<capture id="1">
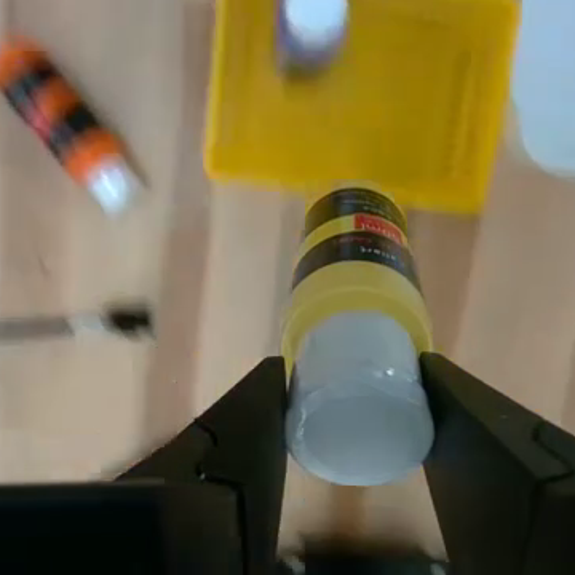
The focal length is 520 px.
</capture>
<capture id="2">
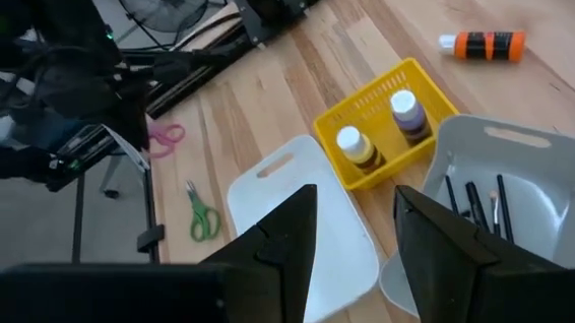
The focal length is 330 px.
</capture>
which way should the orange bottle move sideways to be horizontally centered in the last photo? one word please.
left
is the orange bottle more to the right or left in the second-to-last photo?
left
